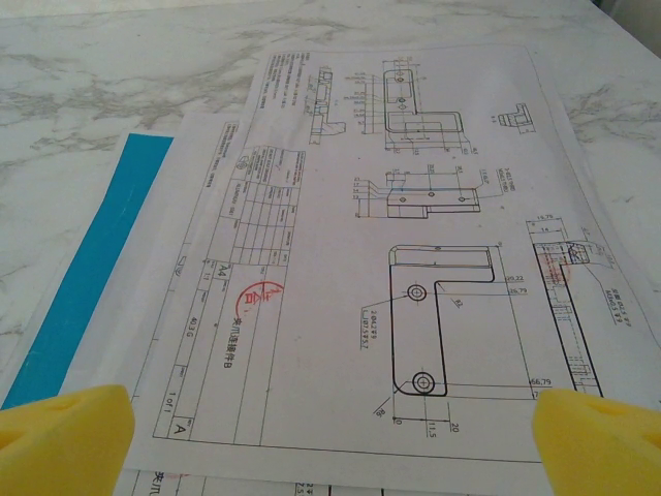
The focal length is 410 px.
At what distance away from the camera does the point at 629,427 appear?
0.070 m

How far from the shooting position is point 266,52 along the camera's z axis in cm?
32.1

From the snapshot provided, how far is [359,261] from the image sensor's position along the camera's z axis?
19.1 centimetres

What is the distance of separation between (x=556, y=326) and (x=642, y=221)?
0.280 ft

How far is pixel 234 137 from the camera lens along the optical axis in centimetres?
25.3

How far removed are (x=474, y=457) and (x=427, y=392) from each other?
0.086ft

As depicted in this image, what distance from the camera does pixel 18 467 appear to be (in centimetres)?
6.3

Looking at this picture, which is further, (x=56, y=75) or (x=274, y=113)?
(x=56, y=75)

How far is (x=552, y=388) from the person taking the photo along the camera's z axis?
153 millimetres

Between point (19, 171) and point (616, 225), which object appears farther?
point (19, 171)

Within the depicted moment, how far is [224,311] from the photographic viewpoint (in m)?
0.177

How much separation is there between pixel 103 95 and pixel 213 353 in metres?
0.228

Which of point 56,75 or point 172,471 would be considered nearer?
point 172,471

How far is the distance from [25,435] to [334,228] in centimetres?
15.2

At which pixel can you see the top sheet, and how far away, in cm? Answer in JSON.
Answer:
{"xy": [392, 237], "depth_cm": 20.0}

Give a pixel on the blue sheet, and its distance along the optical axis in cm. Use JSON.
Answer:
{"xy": [93, 300], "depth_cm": 18.2}

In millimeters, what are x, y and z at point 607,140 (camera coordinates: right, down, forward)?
(167, -67, 243)

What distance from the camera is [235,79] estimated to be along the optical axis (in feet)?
0.973

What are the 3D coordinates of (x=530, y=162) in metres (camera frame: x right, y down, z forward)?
(0.115, -0.051, 0.231)
